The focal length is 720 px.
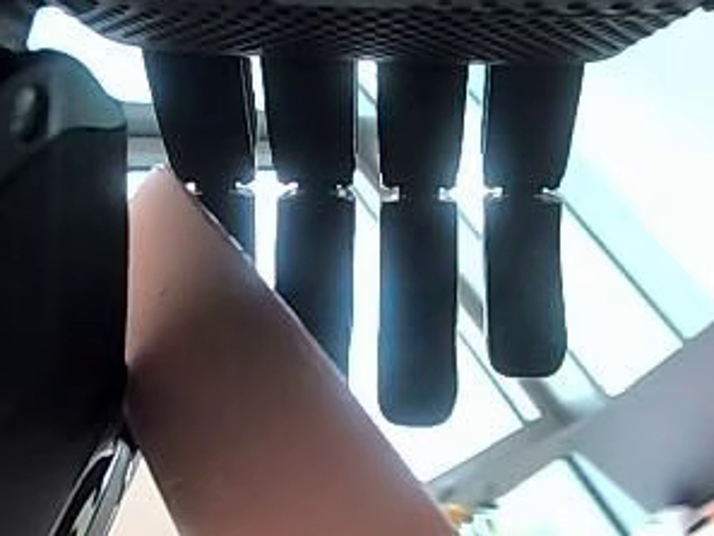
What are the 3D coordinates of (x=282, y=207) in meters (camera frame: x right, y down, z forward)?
(-0.013, -0.011, 0.130)

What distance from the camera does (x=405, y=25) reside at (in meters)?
0.077

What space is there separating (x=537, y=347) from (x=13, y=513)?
98 millimetres

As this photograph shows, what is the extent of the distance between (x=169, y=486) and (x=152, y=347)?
0.018m

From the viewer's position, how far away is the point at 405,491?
0.084 m

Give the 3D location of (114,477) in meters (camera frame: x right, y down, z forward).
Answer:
(-0.029, 0.025, 0.093)

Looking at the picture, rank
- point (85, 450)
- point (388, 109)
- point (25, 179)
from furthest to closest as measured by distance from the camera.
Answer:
point (388, 109) → point (85, 450) → point (25, 179)

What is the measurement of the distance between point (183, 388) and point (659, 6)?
0.070m

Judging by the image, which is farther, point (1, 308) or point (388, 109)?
point (388, 109)

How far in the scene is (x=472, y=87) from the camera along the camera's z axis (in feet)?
0.567

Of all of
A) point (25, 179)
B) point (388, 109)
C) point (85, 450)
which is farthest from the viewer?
point (388, 109)

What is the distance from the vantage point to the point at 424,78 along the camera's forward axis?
0.111 metres

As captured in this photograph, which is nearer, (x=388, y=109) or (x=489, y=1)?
(x=489, y=1)

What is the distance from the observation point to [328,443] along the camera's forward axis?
88mm

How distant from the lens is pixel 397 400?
139mm

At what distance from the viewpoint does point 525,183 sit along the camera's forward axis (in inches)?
5.20

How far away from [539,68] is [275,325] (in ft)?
0.180

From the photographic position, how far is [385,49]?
0.088m

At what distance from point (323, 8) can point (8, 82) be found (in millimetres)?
29

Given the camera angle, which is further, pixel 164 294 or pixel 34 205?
pixel 164 294

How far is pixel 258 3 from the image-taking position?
69 millimetres

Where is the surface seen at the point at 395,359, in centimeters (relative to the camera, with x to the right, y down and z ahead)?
(0.7, 1.7, 13.8)
